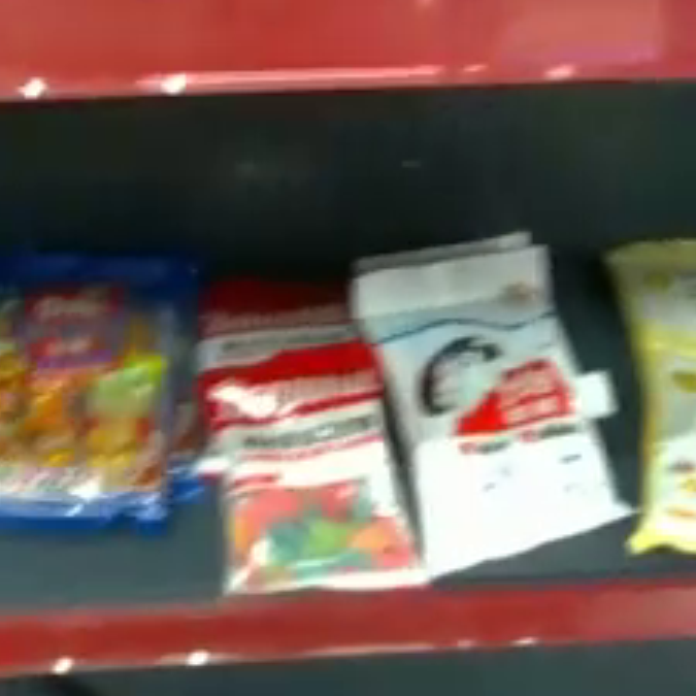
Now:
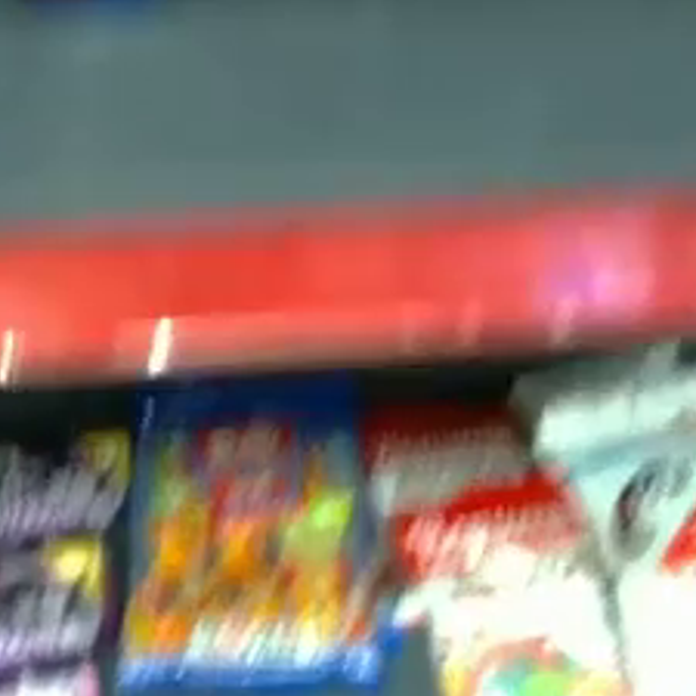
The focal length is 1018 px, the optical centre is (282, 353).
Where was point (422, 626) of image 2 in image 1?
[215, 477]
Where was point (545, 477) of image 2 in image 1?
[361, 345]
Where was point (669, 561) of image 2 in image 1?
[469, 427]
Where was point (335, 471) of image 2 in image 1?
[157, 336]
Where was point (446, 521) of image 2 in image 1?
[253, 381]
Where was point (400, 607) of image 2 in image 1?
[195, 460]
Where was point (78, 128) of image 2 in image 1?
out of view
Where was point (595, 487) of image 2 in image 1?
[403, 354]
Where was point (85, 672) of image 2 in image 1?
out of view
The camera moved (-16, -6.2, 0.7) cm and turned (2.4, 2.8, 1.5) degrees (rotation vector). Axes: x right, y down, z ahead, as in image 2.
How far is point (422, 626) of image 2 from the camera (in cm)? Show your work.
Same point in image 1: (215, 477)
Lens distortion: small
With the camera's turn undone = (215, 477) rotated by (-2.4, -2.8, -1.5) degrees = (168, 524)
Shift in x = 168 - 422 = -254 px
Pixels from centre = 168 - 282 = -114 px
Depth = (focal length · move right - pixels from centre · move ahead) / shift = (1018 · (-16) - (-114) · 0.7) / (-254) = (-16288 - (-79.8)) / (-254) = -16208.2 / (-254) = 63.8 cm
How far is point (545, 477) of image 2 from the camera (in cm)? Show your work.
Same point in image 1: (361, 345)
Lens distortion: small
With the camera's turn undone = (361, 345) rotated by (-2.4, -2.8, -1.5) degrees = (311, 386)
Shift in x = 311 - 545 = -234 px
Pixels from centre = 311 - 282 = 29 px
Depth = (focal length · move right - pixels from centre · move ahead) / shift = (1018 · (-16) - 29 · 0.7) / (-234) = (-16288 - 20.3) / (-234) = -16308.3 / (-234) = 69.7 cm
